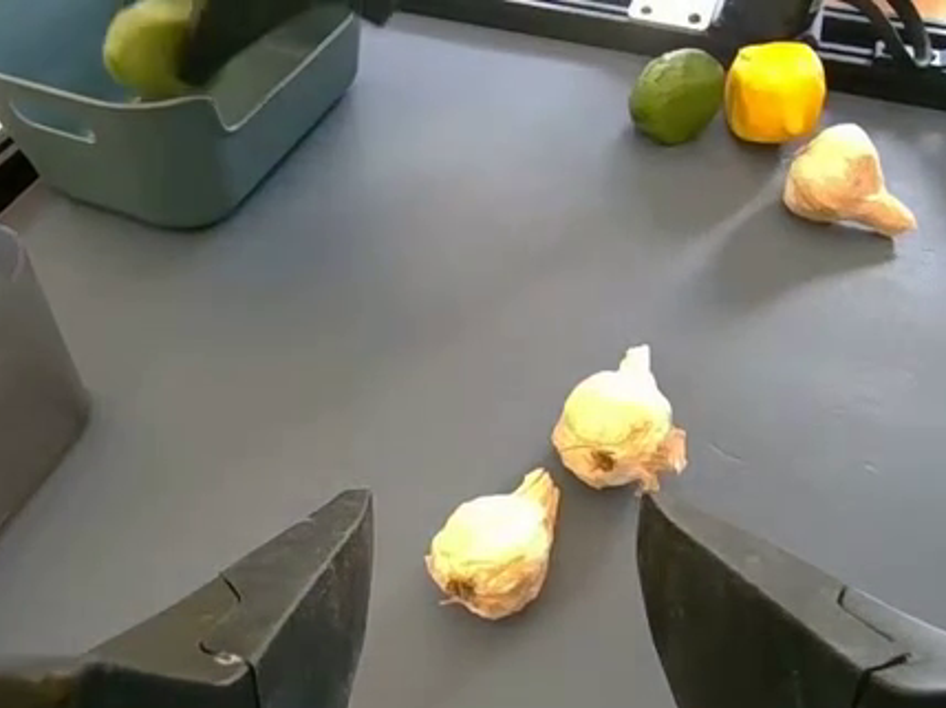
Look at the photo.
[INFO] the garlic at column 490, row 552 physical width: 41 millimetres
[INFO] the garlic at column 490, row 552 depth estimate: 224 millimetres
